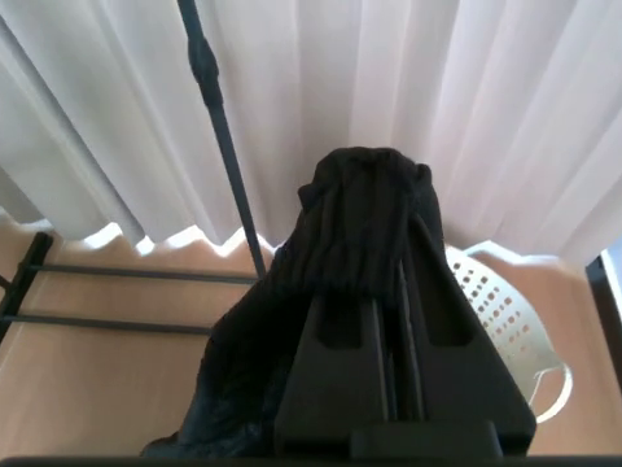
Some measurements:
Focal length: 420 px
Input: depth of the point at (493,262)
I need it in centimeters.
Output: The distance from the camera to the point at (493,262) is 130.1 centimeters.
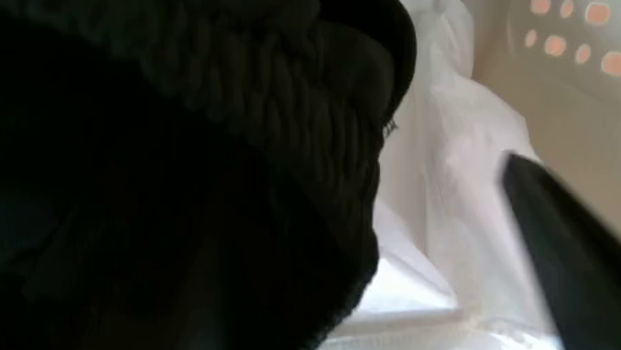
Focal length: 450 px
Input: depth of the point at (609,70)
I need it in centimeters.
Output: The distance from the camera to the point at (609,70) is 32.5 centimeters.
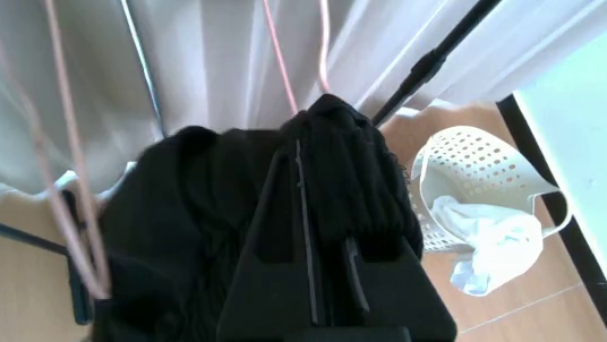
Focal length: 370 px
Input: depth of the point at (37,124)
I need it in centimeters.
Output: The distance from the camera to the point at (37,124) is 67.5 centimeters.
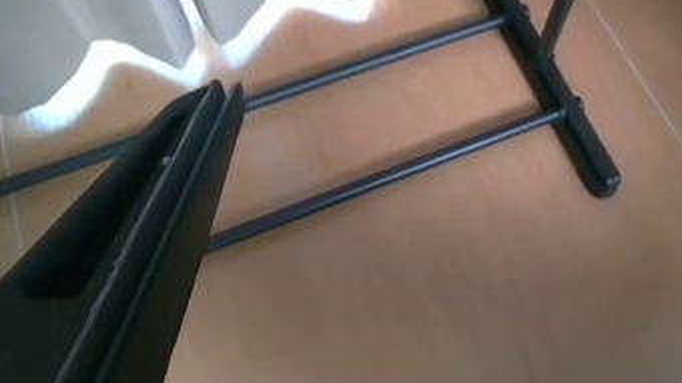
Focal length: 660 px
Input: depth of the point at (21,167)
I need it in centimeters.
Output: The distance from the camera to the point at (21,167) is 89.7 centimeters.
